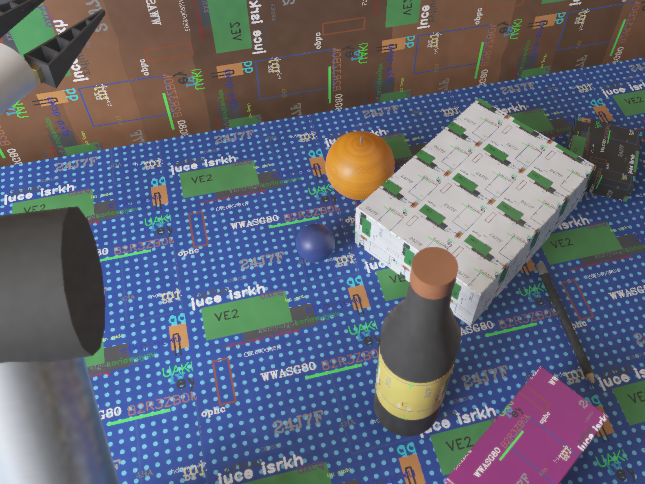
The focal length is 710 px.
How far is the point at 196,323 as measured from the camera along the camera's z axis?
69.7cm

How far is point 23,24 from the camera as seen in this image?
78.3 cm

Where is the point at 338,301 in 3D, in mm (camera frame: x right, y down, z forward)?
(16, 59, 708)

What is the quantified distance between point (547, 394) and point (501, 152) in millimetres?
273

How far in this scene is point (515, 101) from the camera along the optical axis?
865 millimetres

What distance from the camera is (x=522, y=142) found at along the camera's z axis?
2.441 ft

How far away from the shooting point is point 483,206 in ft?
2.284

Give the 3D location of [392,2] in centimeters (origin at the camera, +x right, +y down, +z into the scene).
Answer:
(8.6, -29.2, 86.5)

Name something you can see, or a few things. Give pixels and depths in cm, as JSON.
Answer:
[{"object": "ball", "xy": [315, 242], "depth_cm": 70.4}, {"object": "box", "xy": [607, 155], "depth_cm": 77.4}]

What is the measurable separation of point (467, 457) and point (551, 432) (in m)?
0.072

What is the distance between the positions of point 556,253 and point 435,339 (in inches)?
11.64

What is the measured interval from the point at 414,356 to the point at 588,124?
0.436 m

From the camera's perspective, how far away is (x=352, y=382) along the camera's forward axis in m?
0.658

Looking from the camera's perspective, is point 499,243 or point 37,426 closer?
point 37,426

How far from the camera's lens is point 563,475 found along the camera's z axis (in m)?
0.535

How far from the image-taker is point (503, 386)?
65.2cm

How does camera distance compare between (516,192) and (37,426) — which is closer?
(37,426)
